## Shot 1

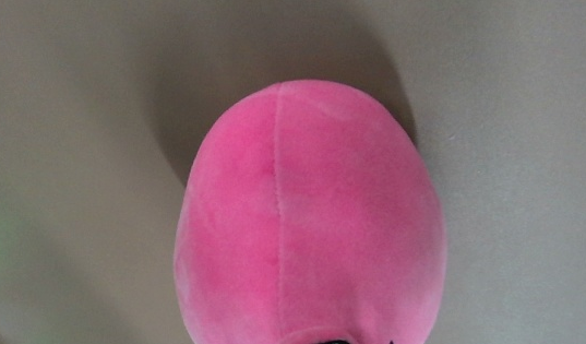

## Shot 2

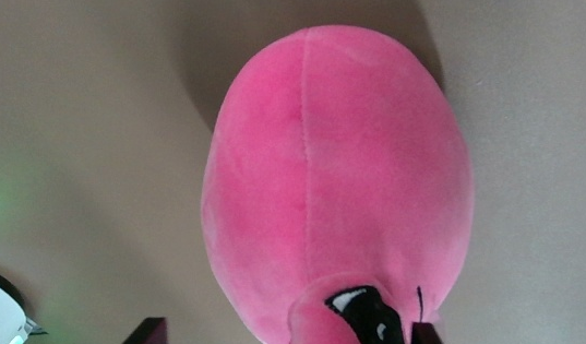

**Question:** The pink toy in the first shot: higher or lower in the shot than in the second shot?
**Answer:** Lower

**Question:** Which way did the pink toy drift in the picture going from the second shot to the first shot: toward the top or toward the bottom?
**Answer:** Toward the bottom

